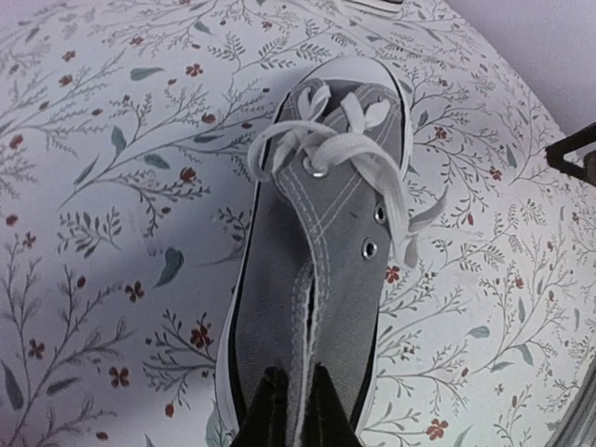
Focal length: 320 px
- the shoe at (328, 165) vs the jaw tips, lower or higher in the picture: higher
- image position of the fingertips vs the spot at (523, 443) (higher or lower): higher
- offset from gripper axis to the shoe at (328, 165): right by 1.1 centimeters / up by 5.6 centimeters
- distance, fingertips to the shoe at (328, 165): 7.5 centimeters
